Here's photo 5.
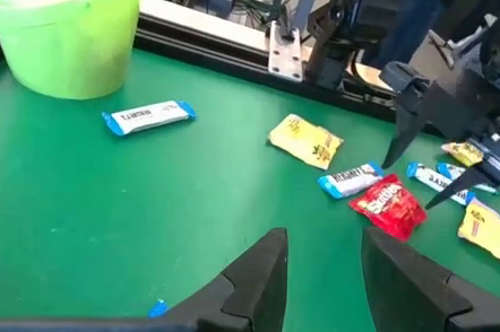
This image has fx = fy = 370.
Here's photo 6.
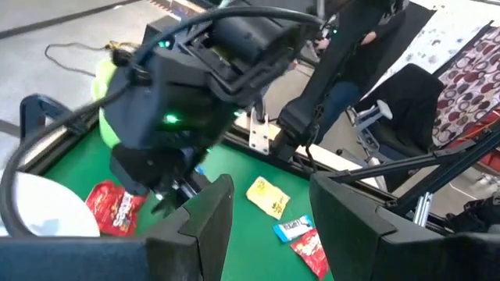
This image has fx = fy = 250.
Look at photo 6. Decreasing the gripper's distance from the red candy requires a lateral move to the left.
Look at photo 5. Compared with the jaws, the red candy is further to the right in the image.
